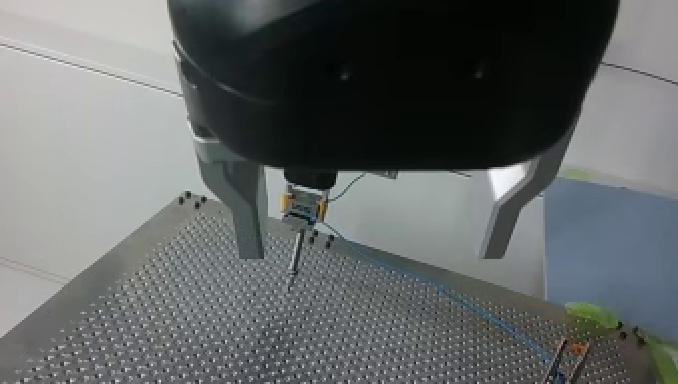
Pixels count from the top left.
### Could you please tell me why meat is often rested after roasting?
Resting lets the juices settle, so less of them runs out when the meat is carved.

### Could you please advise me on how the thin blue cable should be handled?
Please move it gently and avoid pulling, pinching or sharply bending it.

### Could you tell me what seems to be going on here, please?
Possibly robotic cable handling

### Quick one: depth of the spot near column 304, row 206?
0.83 m.

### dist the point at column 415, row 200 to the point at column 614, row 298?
0.53 m.

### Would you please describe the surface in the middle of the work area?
It is a grey metal surface covered with a regular grid of small holes.

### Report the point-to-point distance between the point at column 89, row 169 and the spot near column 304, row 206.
1.08 m.

